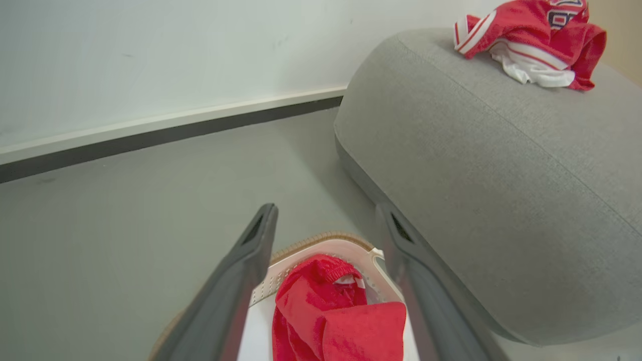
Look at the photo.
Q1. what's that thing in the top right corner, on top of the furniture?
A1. It's a crumpled red and white garment that looks like a sports jersey.

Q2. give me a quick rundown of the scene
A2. A gripper's two dark fingers point into the view from the bottom, over a light-coloured basket with red fabric in it. A grey upholstered piece of furniture on the right has a red and white garment lying on it. Behind them are a plain grey floor and a pale wall with a dark strip along its base.

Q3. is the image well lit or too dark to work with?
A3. It's well lit, with bright, even light and no heavy shadows.

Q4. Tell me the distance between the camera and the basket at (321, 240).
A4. around 34.0cm

